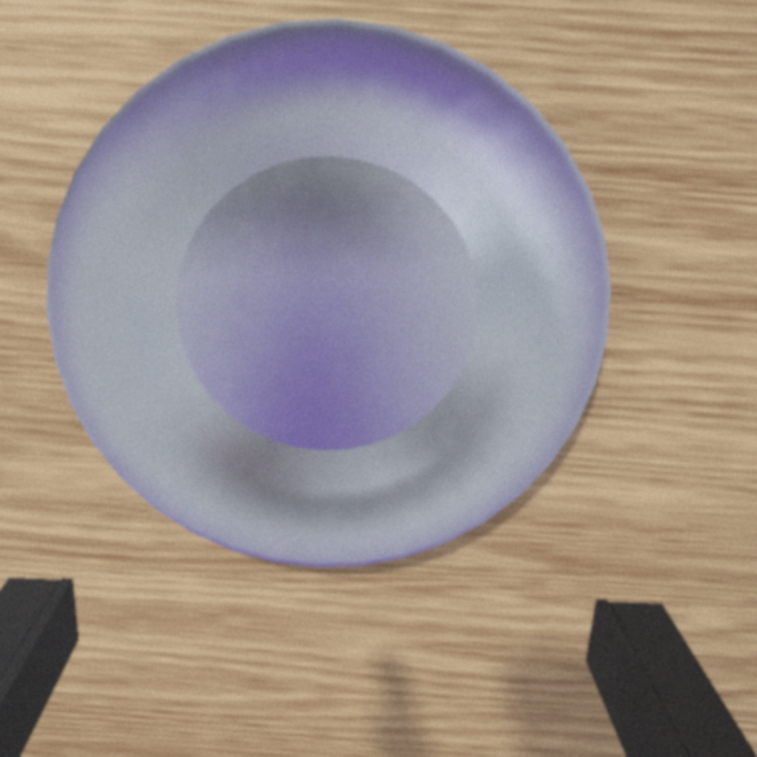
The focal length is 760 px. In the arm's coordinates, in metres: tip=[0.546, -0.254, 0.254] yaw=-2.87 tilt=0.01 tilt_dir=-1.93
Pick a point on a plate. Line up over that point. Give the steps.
Plate: pixel (327, 292)
Going straight down, the gripper lands at: (337, 288)
Error right in the image ≈ -0.005 m
Error up in the image ≈ -0.002 m
Image right, in the arm's axes = (cos(yaw), sin(yaw)) = (cos(-2.87), sin(-2.87)) = (-0.963, -0.268)
Image up, in the arm's axes = (-sin(yaw), cos(yaw)) = (0.268, -0.963)
Move = error right × image right + error up × image up = -0.005 × (-0.963, -0.268) + (-0.002) × (0.268, -0.963) = (0.004, 0.003) m
Goal = tip + move = (0.546, -0.254) + (0.004, 0.003) = (0.550, -0.251) m
Length of the move = √(0.004² + 0.003²) = 0.005 m
Lined up to begin with (within 0.02 m)? 0.005 < 0.02, so yes
